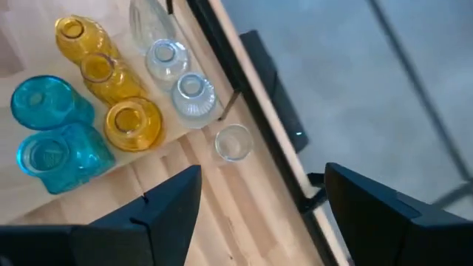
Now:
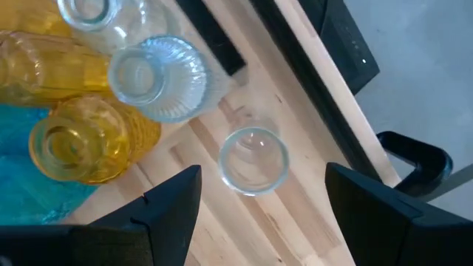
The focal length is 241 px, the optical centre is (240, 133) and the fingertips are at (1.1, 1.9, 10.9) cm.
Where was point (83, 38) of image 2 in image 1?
[152, 69]
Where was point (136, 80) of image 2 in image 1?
[190, 87]
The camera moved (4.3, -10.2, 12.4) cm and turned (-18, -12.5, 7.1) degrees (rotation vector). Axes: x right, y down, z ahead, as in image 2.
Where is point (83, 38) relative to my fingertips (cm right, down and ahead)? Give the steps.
Same point in image 1: (152, 69)
Lens distortion: small
Corrected for the turn = (152, 69) rotated by (18, 12.5, -7.1) degrees = (188, -6)
Parallax in x = 188 - 83 = 105 px
Pixels from centre = 188 - 240 = -52 px
Depth = (focal length × move right - pixels from centre × move ahead) / parallax = (241 × 4.3 - (-52) × 12.4) / 105 = (1036.3 - (-644.8)) / 105 = 1681.1 / 105 = 16.0 cm
Right of the camera ≈ -10.6 cm
Down from the camera ≈ -6.4 cm
Offset = (right, down, depth) - fingertips = (-10.6, -6.4, 16.0) - (1.1, 1.9, 10.9) = (-11.7, -8.3, 5.1) cm
Is that point where the fingertips would close? no
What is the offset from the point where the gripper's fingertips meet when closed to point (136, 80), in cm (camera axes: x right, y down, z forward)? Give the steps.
Same point in image 1: (190, 87)
Lens distortion: small
Corrected for the turn = (190, 87) rotated by (18, 12.5, -7.1) degrees = (230, 7)
Parallax in x = 230 - 136 = 94 px
Pixels from centre = 230 - 240 = -10 px
Depth = (focal length × move right - pixels from centre × move ahead) / parallax = (241 × 4.3 - (-10) × 12.4) / 94 = (1036.3 - (-124)) / 94 = 1160.3 / 94 = 12.3 cm
Right of the camera = (x - centre x) × depth / focal length = (136 - 240) × 12.3 / 241 = -5.3 cm
Down from the camera = (y - centre y) × depth / focal length = (80 - 133) × 12.3 / 241 = -2.7 cm
Offset = (right, down, depth) - fingertips = (-5.3, -2.7, 12.3) - (1.1, 1.9, 10.9) = (-6.4, -4.6, 1.4) cm
Is that point where the fingertips would close? no
